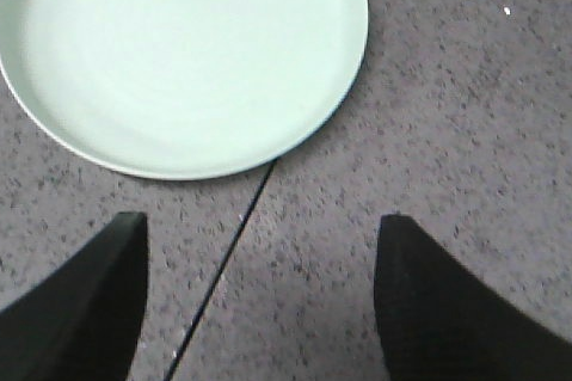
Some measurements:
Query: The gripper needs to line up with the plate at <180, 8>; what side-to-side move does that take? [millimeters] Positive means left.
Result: 42
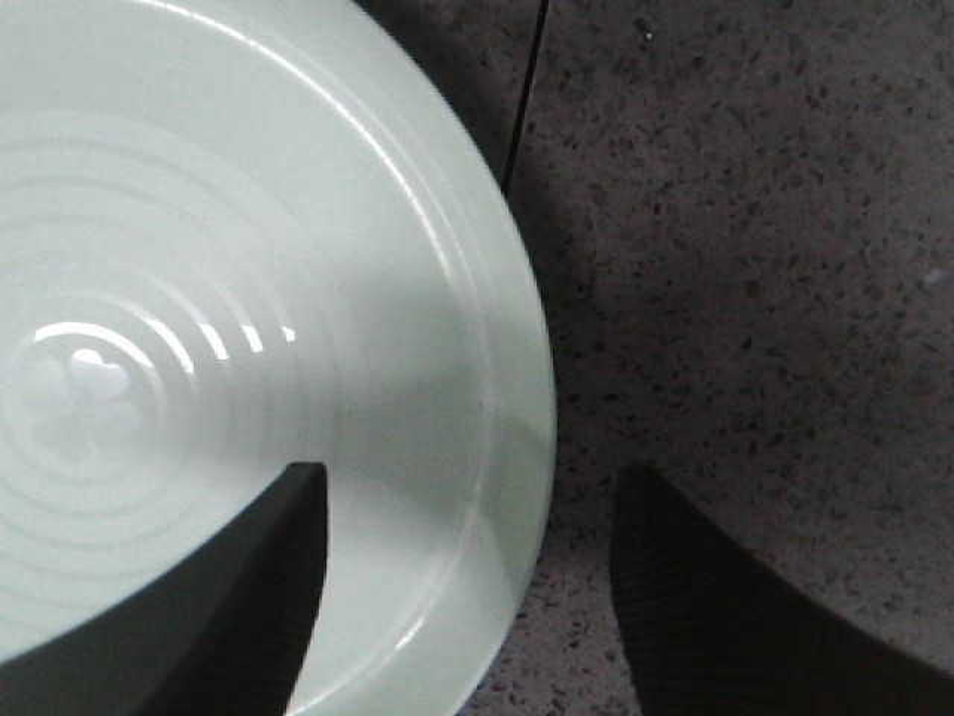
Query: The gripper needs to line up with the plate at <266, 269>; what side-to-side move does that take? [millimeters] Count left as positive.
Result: 41
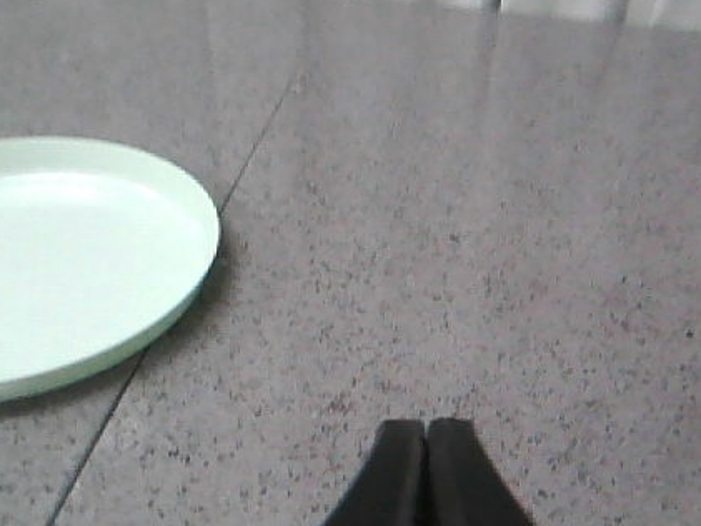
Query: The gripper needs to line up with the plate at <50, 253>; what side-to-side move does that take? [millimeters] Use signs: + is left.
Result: 173
